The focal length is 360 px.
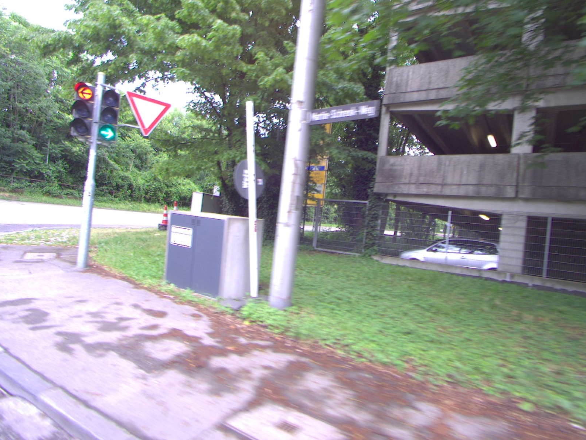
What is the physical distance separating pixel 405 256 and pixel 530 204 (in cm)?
404

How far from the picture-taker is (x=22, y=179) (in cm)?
2896

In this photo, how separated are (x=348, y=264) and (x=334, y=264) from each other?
16.6 inches

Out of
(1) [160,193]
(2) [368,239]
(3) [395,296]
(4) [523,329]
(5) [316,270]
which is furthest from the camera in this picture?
(1) [160,193]

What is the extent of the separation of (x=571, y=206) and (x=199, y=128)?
10357 millimetres

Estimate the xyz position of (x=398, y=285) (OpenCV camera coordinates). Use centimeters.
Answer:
(219, 130, 733)

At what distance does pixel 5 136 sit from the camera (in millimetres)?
27038

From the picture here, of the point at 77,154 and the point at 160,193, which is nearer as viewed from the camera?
the point at 77,154

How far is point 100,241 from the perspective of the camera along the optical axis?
31.6 ft

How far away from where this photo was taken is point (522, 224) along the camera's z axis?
9.48 m

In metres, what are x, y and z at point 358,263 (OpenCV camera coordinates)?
(1.97, 1.26, 10.78)

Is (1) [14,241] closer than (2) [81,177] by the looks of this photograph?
Yes

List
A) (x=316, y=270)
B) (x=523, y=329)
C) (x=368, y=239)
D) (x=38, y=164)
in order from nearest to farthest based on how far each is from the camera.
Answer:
(x=523, y=329), (x=316, y=270), (x=368, y=239), (x=38, y=164)

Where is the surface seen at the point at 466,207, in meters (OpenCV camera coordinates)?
(5.10, -0.36, 10.33)

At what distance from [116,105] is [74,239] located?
513cm

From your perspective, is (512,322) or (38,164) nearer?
(512,322)

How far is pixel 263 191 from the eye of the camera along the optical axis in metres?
5.79

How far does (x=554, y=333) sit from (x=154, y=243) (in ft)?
30.9

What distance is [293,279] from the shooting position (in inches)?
202

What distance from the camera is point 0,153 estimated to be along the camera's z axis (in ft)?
91.6

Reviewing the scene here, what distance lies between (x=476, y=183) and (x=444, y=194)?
913mm

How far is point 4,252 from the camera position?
7.82m

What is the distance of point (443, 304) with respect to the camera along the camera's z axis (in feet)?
19.9
